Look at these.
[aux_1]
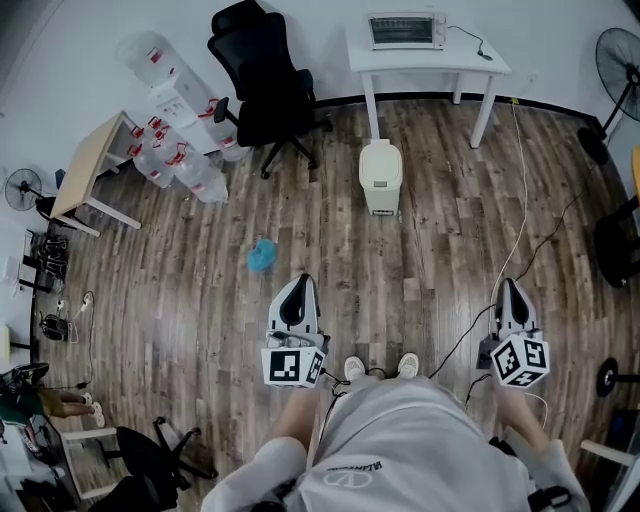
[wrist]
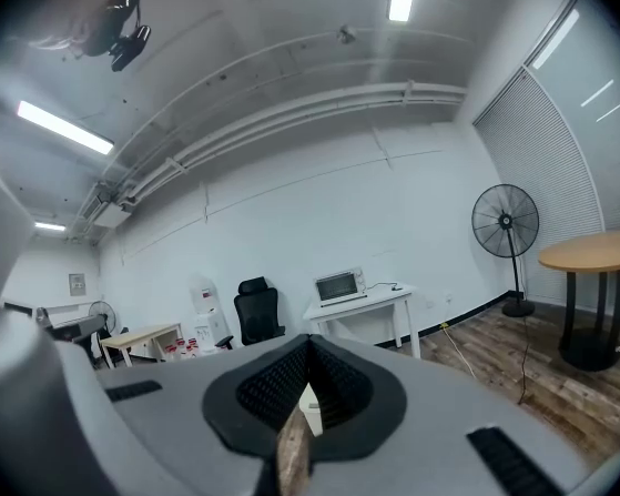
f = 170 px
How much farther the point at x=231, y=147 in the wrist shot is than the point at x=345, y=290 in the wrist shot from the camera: 0.49 meters.
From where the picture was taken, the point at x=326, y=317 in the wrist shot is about 1.24 meters away.
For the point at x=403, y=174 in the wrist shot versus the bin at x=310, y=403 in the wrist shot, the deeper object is the point at x=403, y=174 in the wrist shot.
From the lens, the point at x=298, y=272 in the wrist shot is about 1.93 meters away.
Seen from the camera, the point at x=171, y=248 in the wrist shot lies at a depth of 2.28 meters.
